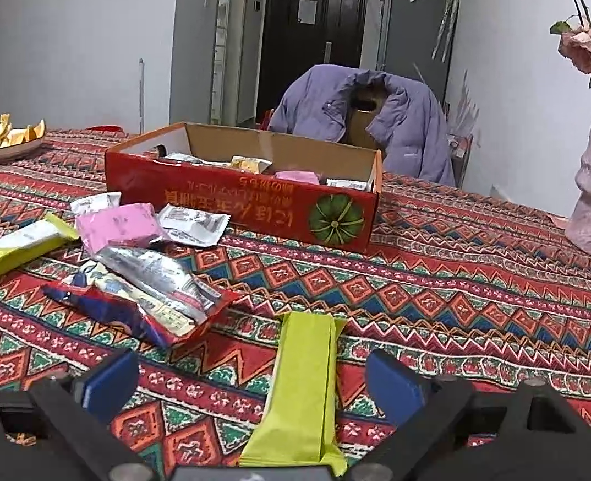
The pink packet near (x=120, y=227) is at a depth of 37.2 cm.
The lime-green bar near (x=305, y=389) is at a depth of 22.9 cm.
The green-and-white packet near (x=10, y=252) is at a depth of 31.0 cm.
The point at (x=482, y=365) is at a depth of 29.0 cm.
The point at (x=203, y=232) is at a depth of 42.1 cm.
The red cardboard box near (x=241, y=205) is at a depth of 44.1 cm.
